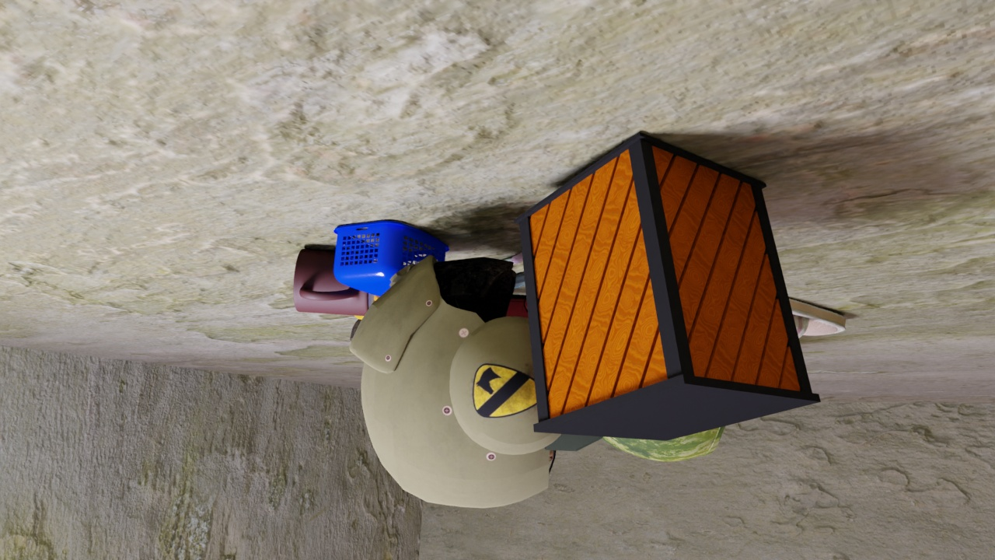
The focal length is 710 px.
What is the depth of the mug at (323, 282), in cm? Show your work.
Endpoints: (293, 297), (371, 297)
Real span ≈ 8.9 cm
Span in pixels = 371 - 293 = 78 px
Distance from the camera = focal length × real span / span in pixels = 710 × 8.9 / 78 = 81.0 cm
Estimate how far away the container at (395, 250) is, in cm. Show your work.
Endpoints: (334, 249), (449, 249)
Real span ≈ 12.1 cm
Span in pixels = 449 - 334 = 115 px
Distance from the camera = focal length × real span / span in pixels = 710 × 12.1 / 115 = 74.7 cm
